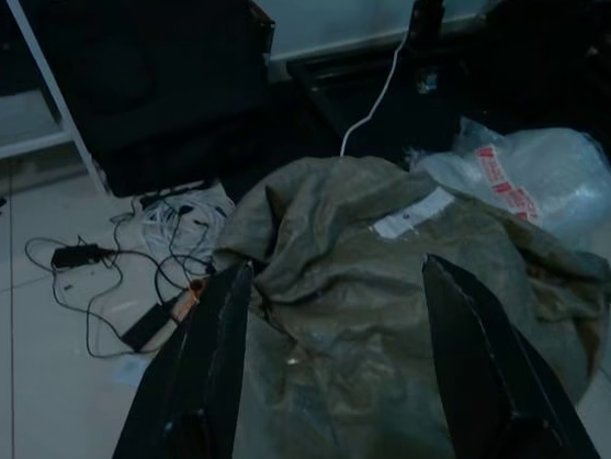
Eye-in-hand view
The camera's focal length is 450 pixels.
Which of the surface at (430, 167) or the surface at (252, 198) is the shorter distance from the camera? Answer: The surface at (252, 198)
The surface at (520, 141) and the surface at (555, 395): which is further from the camera? Answer: The surface at (520, 141)
I need to know: is the surface at (569, 217) nearer the camera than the surface at (189, 317) is? True or false? Answer: False
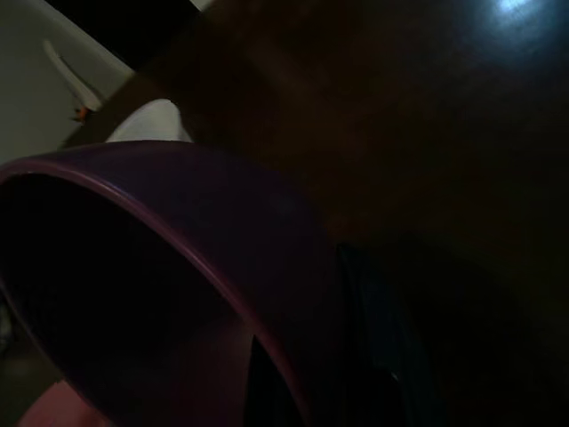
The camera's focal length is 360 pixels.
Which of the surface at (228, 209) or the surface at (90, 376) is the shorter distance from the camera? Answer: The surface at (228, 209)
The surface at (140, 193) and the surface at (80, 390): which is further from the camera? Answer: The surface at (80, 390)
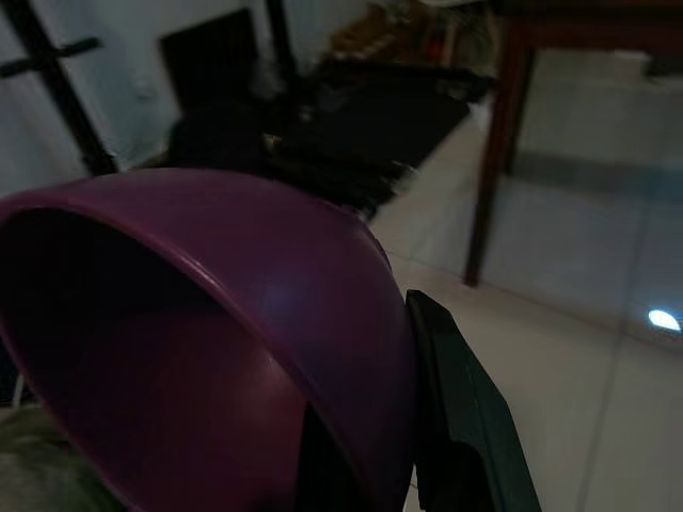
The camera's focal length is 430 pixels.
Which of the surface at (275, 241) or the surface at (628, 403) is the shorter distance from the camera? Answer: The surface at (275, 241)
The surface at (587, 412) and the surface at (34, 21): which is further from the camera? Answer: The surface at (34, 21)
